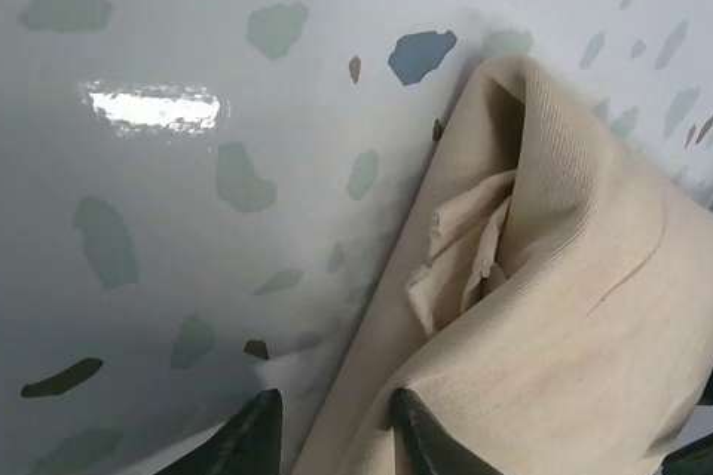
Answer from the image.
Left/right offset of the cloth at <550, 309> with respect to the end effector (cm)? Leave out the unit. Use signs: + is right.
5.8
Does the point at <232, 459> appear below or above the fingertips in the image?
below
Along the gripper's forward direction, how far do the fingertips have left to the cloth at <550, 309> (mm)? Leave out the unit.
24
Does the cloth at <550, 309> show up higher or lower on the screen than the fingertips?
higher
